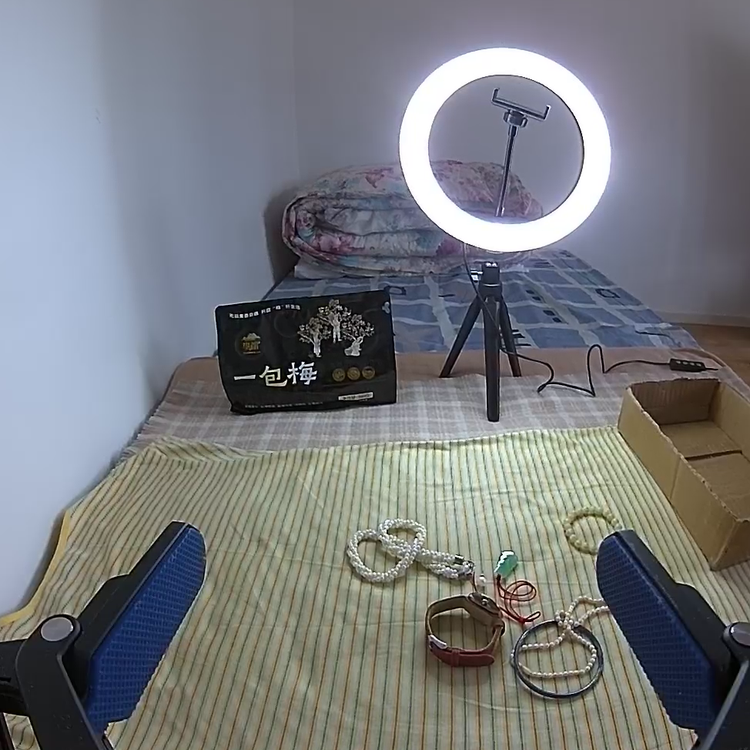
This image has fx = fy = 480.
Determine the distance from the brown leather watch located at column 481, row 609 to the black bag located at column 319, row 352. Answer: Around 15.8 inches.
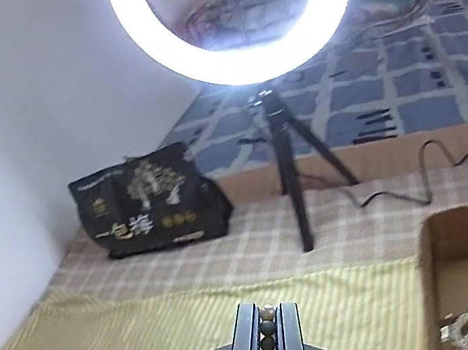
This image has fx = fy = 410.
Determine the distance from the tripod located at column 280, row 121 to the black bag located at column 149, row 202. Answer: Around 9.5 inches.
